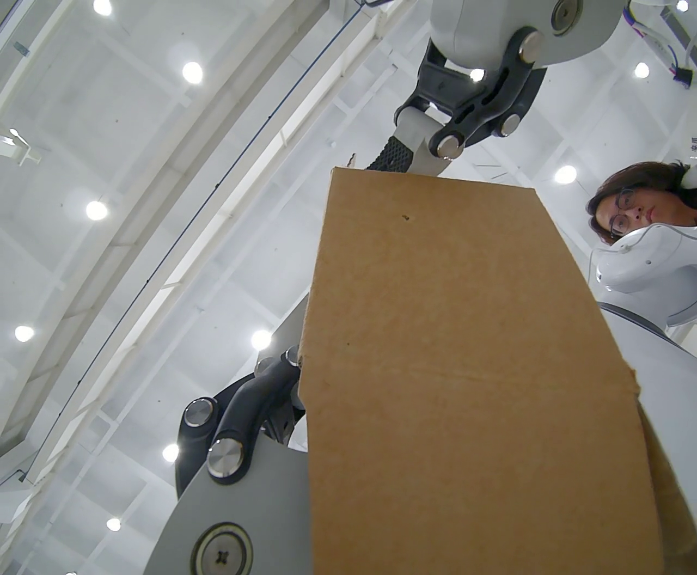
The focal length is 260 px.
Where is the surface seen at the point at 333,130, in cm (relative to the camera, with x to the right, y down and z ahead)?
(-5.0, -197.8, 347.0)

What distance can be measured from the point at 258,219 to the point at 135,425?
4.097 m

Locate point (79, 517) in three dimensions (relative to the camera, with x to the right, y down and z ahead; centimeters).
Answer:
(-455.7, 426.0, 408.0)

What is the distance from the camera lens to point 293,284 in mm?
3961

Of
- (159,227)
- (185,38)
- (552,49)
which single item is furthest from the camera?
(159,227)

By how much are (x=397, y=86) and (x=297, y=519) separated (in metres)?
4.172

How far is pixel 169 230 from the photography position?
3507mm

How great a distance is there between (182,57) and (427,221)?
3940mm

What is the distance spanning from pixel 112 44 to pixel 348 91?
271.7 cm

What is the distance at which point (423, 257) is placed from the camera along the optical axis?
2.81 inches

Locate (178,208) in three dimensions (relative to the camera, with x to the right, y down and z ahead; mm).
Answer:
(-2098, -925, 3437)

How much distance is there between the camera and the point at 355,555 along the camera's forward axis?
40mm

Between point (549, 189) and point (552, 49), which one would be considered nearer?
point (552, 49)

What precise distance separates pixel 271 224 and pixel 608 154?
4536mm

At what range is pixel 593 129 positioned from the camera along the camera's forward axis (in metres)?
2.940

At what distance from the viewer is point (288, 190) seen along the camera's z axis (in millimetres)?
3656

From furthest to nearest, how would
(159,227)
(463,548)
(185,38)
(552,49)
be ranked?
(159,227) > (185,38) > (552,49) > (463,548)

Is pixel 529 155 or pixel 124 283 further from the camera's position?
pixel 124 283

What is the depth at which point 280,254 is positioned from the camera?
12.727 ft

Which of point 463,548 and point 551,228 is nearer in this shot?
point 463,548

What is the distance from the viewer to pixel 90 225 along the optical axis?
3.193m

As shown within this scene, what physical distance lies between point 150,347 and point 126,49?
3999mm

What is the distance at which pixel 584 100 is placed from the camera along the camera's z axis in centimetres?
288.4
